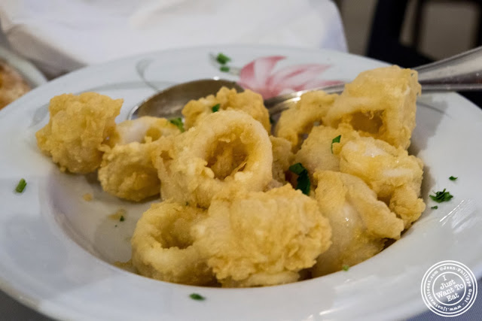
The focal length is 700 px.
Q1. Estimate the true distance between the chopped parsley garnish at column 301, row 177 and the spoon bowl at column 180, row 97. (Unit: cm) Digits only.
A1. 10

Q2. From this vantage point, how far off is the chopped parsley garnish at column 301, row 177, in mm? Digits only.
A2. 286

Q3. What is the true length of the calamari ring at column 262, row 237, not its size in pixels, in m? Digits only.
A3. 0.05

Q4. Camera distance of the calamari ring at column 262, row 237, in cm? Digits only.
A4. 23

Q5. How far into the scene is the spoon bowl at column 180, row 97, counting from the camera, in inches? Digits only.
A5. 14

